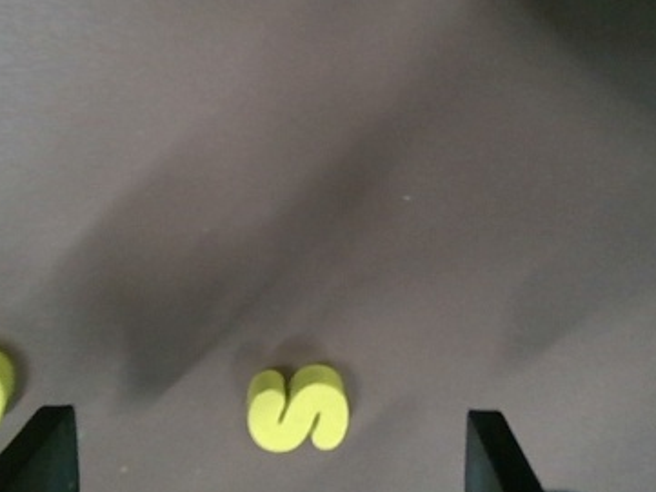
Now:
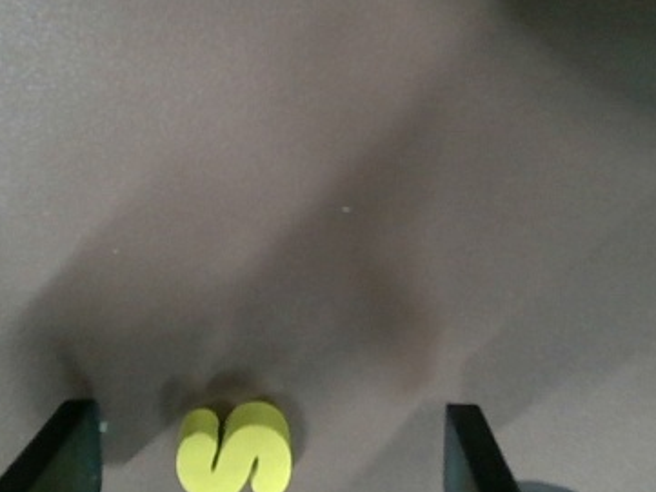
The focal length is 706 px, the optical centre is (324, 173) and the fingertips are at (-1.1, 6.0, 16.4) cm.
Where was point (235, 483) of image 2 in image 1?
[298, 435]
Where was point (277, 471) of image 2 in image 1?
[335, 425]
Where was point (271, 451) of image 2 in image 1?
[331, 407]
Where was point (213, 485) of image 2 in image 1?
[279, 436]
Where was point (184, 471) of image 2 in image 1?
[254, 423]
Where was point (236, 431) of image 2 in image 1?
[301, 389]
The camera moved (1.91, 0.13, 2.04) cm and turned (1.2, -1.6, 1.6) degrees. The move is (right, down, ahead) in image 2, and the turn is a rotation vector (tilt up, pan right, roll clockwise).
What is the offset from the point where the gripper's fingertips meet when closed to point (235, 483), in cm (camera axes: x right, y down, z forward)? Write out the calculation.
In image 1: (298, 435)
Lens distortion: small
With the camera's turn undone = (298, 435) rotated by (-1.2, 1.6, -1.6) degrees = (325, 452)
Parallax in x = 325 − 235 = 90 px
Pixels from centre = 325 − 324 = 1 px
Depth = (focal length × move right − pixels from centre × move ahead) ÷ parallax = (706 × 1.91 − 1 × 2.04) ÷ 90 = (1348.46 − 2.04) ÷ 90 = 1346.42 ÷ 90 = 15.0 cm
Right of the camera = (x − centre x) × depth ÷ focal length = (235 − 324) × 15.0 ÷ 706 = -1.9 cm
Down from the camera = (y − centre y) × depth ÷ focal length = (483 − 173) × 15.0 ÷ 706 = 6.6 cm
Offset = (right, down, depth) − fingertips = (-1.9, 6.6, 15.0) − (-1.1, 6.0, 16.4) = (-0.8, 0.6, -1.4) cm
Between the fingers? yes
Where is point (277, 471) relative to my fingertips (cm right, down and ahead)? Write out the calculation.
In image 1: (335, 425)
Lens distortion: small
With the camera's turn undone = (335, 425) rotated by (-1.2, 1.6, -1.6) degrees = (362, 441)
Parallax in x = 362 − 277 = 85 px
Pixels from centre = 362 − 324 = 38 px
Depth = (focal length × move right − pixels from centre × move ahead) ÷ parallax = (706 × 1.91 − 38 × 2.04) ÷ 85 = (1348.46 − 77.52) ÷ 85 = 1270.94 ÷ 85 = 15.0 cm
Right of the camera = (x − centre x) × depth ÷ focal length = (277 − 324) × 15.0 ÷ 706 = -1.0 cm
Down from the camera = (y − centre y) × depth ÷ focal length = (471 − 173) × 15.0 ÷ 706 = 6.3 cm
Offset = (right, down, depth) − fingertips = (-1.0, 6.3, 15.0) − (-1.1, 6.0, 16.4) = (0.1, 0.3, -1.4) cm
Between the fingers? yes
